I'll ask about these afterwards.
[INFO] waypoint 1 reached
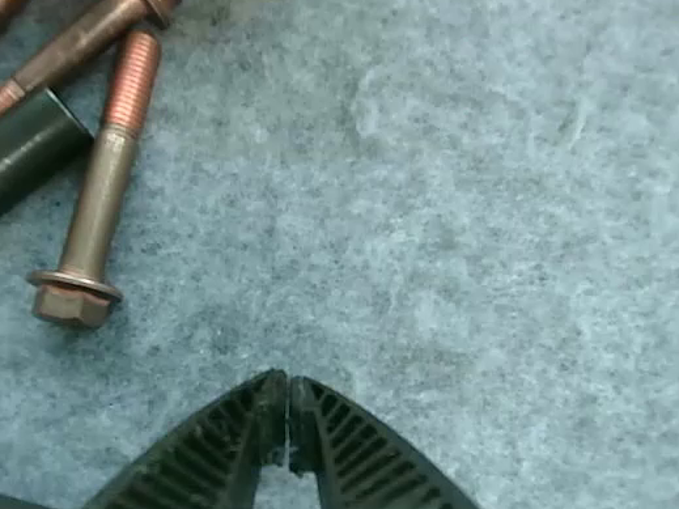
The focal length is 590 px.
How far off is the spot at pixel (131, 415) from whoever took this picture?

~14 centimeters

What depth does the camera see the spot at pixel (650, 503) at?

~13 centimeters

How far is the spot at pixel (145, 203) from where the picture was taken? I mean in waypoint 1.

~15 centimeters

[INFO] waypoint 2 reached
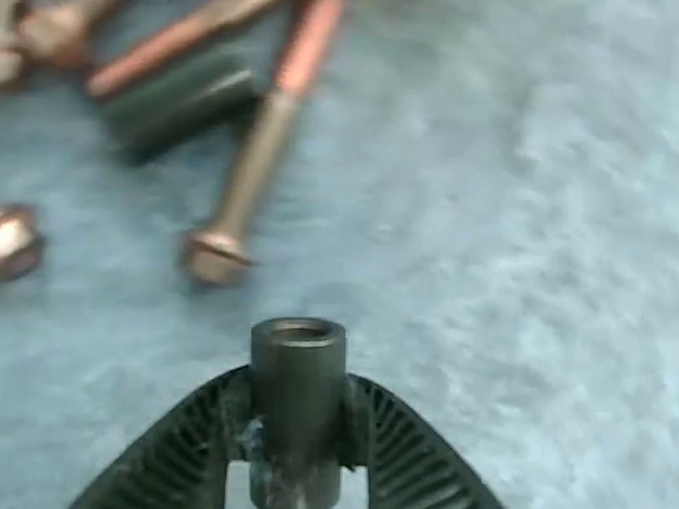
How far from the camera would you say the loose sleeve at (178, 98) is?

~13 centimeters

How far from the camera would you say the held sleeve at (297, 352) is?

~11 centimeters

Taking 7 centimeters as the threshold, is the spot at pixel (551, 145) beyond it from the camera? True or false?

true

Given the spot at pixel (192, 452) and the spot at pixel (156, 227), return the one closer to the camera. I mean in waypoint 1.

the spot at pixel (192, 452)

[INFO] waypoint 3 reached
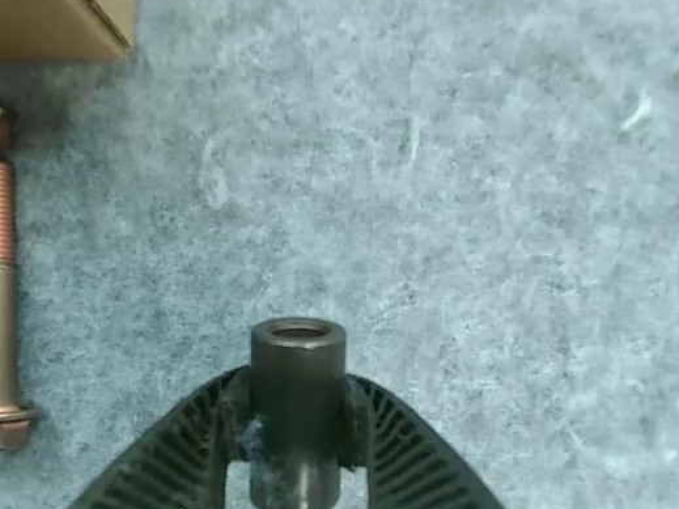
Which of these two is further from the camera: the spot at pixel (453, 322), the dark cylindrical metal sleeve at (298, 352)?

the spot at pixel (453, 322)

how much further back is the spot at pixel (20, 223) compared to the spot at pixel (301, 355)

~5 centimeters

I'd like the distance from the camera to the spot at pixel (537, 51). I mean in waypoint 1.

~16 centimeters

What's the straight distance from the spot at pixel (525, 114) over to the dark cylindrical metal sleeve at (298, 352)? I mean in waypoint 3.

~9 centimeters

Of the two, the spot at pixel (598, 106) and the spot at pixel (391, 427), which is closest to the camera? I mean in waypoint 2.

the spot at pixel (391, 427)

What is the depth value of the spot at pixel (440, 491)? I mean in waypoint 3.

~9 centimeters

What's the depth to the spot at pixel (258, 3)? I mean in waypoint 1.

~16 centimeters

